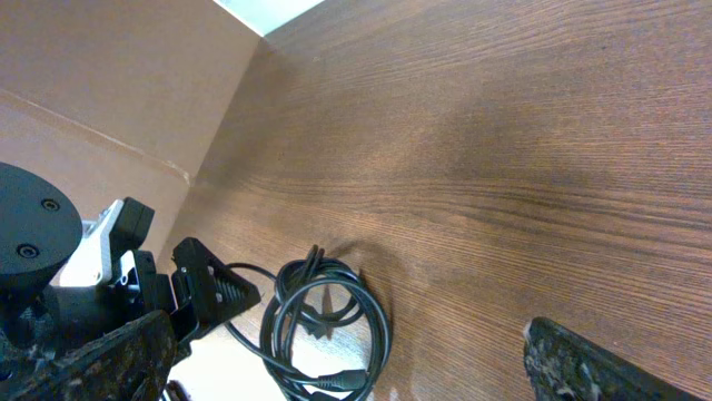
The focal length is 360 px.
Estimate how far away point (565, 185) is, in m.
0.251
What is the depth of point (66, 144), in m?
0.736
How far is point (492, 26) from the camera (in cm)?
36.6
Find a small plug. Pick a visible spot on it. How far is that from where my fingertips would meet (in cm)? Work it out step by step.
Where the fingertips would meet: at (352, 332), depth ≈ 9.5 cm
Small plug: at (347, 380), depth ≈ 28.4 cm
Forward = object depth − fingertip depth = 28.4 − 9.5 = 18.9 cm
Right of the fingertips ≈ -0.4 cm
Down from the fingertips ≈ 10.7 cm
Total distance = √(forward² + right² + down²) = √(18.9² + (-0.4)² + 10.7²) = 21.7 cm
